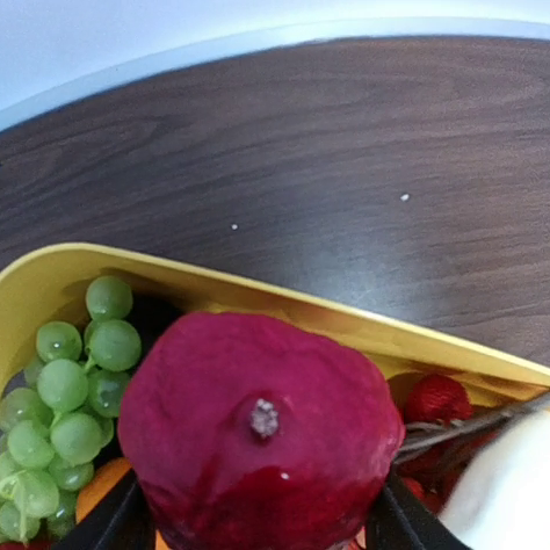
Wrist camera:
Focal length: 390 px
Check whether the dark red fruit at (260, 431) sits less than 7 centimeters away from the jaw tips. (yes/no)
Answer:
Yes
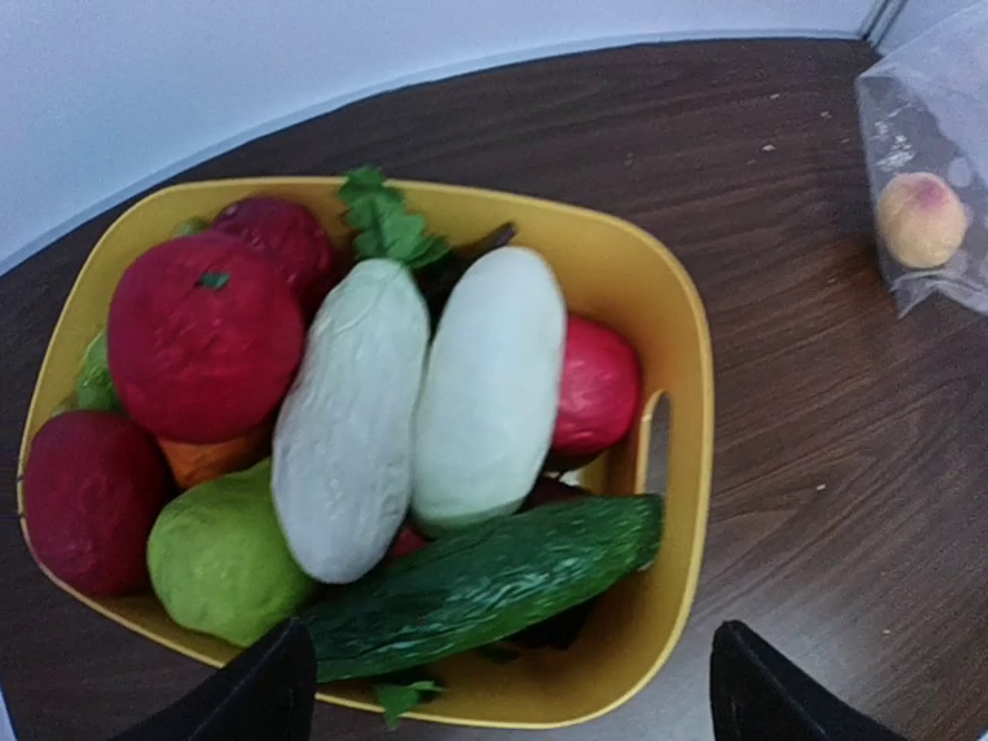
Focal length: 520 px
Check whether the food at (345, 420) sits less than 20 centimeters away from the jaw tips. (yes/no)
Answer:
Yes
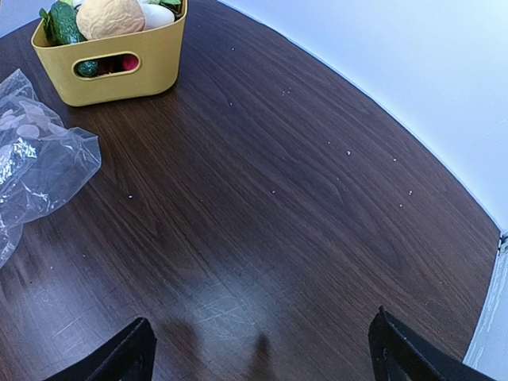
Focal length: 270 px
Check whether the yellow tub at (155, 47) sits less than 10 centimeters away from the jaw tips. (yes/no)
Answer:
No
